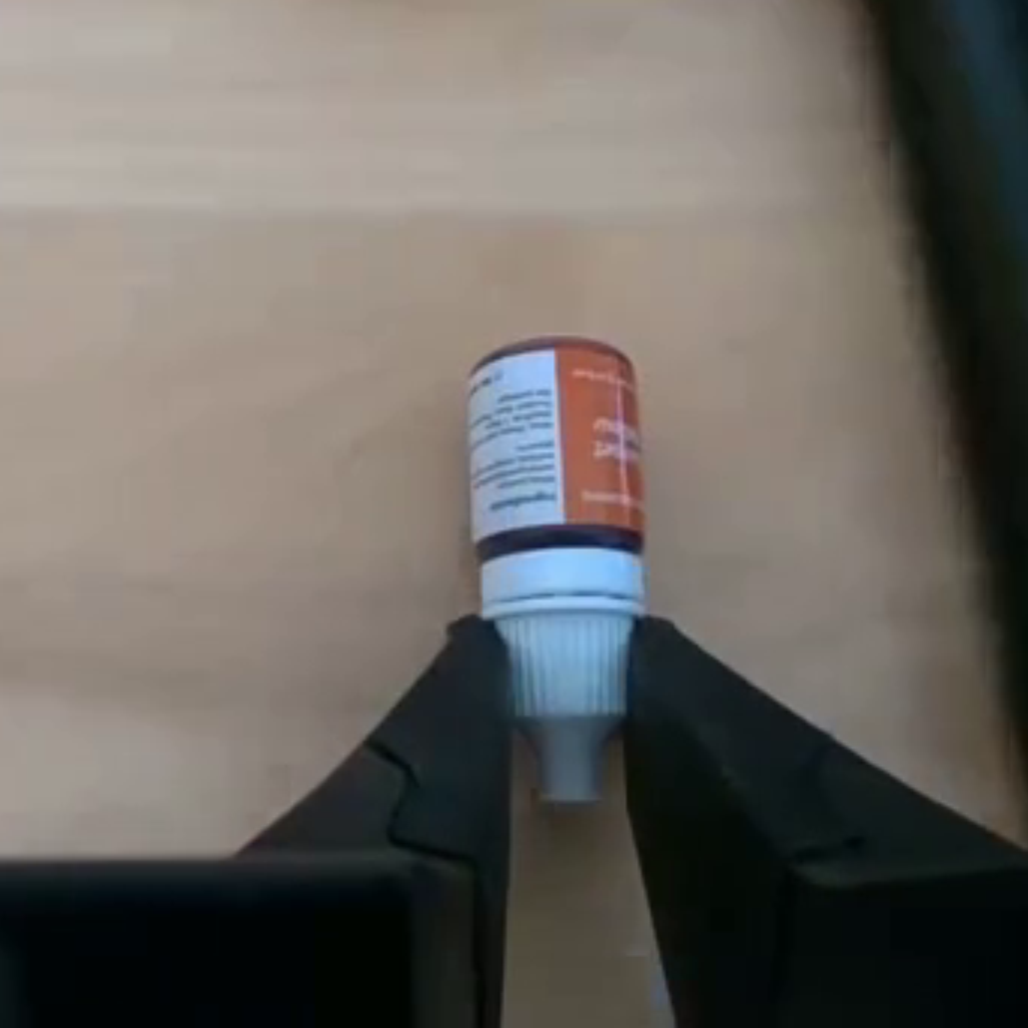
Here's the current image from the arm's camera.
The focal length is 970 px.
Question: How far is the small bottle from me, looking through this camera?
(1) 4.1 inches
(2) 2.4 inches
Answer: (1)

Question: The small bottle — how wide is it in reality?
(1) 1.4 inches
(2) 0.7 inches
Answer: (2)

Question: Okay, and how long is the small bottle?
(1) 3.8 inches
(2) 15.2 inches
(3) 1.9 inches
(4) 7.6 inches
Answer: (3)

